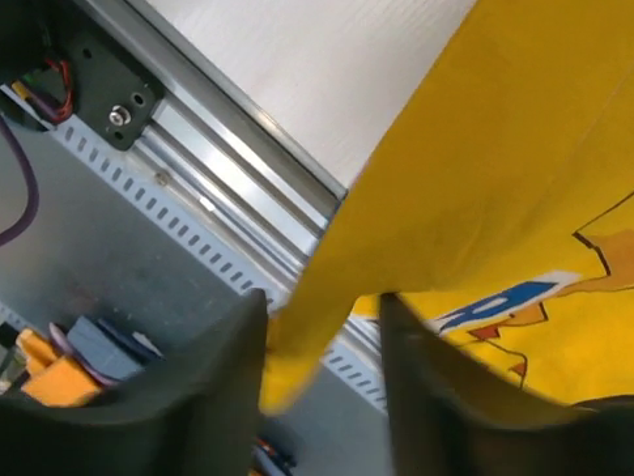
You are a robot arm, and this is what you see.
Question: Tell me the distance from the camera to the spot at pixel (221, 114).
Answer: approximately 31.3 cm

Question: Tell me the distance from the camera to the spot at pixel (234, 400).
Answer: approximately 9.0 cm

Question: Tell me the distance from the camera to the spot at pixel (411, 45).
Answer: approximately 23.9 cm

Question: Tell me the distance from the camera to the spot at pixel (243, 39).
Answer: approximately 27.3 cm

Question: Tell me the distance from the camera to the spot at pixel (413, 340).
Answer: approximately 9.9 cm

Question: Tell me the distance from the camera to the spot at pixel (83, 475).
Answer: approximately 4.3 cm

